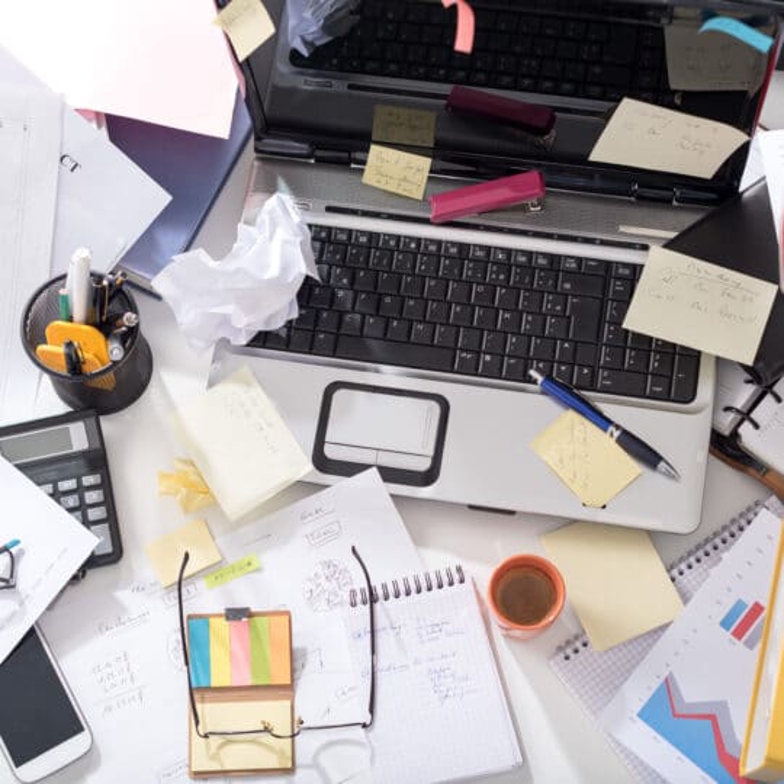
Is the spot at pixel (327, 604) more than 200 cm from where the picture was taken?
no

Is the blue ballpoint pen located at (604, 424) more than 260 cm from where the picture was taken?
no

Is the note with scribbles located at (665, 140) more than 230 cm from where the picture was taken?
no

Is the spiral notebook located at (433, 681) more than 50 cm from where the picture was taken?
yes

